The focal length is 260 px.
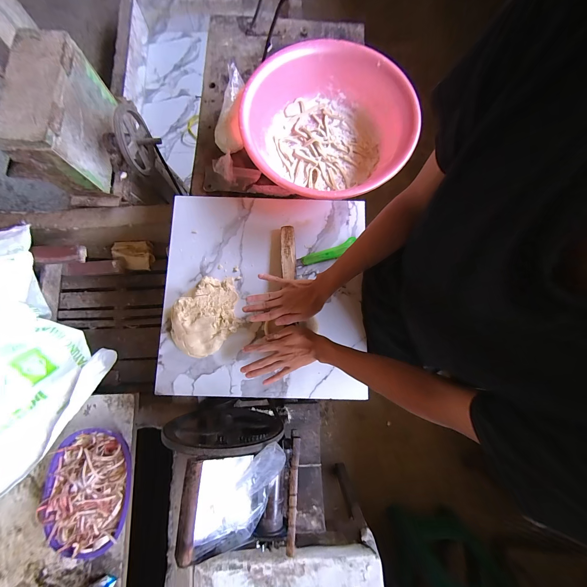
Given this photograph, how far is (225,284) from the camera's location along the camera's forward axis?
62.5cm

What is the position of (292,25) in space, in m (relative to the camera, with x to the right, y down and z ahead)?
(-0.004, -0.833, 0.794)

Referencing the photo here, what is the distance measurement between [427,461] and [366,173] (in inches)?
55.27

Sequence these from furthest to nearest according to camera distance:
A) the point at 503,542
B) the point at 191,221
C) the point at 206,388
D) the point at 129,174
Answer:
the point at 503,542 > the point at 129,174 > the point at 191,221 > the point at 206,388

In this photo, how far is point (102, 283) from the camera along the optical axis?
1.034m

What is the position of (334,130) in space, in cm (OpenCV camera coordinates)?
(11.3, -45.4, 71.0)

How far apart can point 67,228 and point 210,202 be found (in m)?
0.613

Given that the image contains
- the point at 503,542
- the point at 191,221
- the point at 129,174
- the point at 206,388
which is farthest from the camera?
the point at 503,542

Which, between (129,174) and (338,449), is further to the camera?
(338,449)

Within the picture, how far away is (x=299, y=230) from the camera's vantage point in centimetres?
65.5

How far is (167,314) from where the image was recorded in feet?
2.043

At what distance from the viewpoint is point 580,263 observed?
0.578 feet

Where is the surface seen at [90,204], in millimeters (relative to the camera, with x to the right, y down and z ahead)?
(-688, -301, 866)

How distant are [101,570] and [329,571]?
634 millimetres

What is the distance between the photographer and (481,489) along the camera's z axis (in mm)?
1210

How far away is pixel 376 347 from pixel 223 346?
35.3cm

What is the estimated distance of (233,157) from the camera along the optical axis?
2.297ft

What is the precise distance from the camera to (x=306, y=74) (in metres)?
0.679

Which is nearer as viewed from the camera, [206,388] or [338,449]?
[206,388]

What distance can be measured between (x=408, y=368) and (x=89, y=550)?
2.993 feet

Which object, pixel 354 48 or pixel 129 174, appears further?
pixel 129 174

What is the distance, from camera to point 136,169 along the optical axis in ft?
2.822

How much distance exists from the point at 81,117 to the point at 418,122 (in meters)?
0.921
